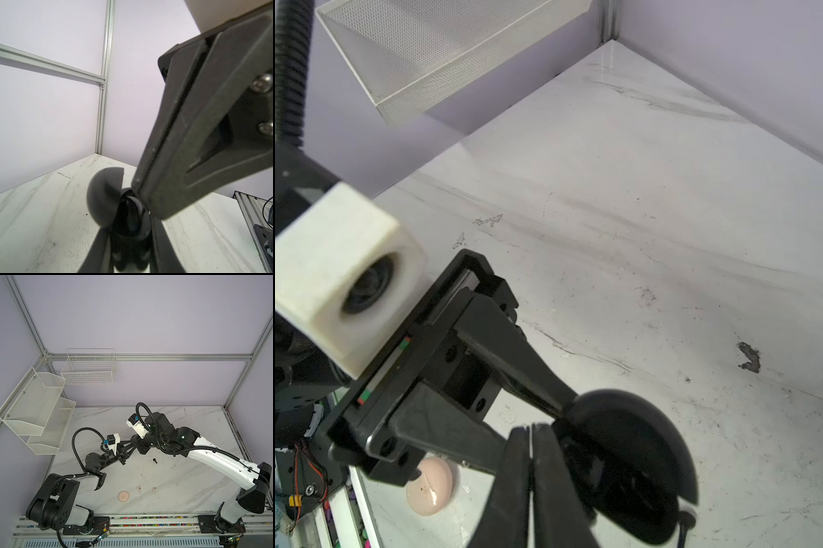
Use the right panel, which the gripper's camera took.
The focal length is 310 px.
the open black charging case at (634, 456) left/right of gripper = right
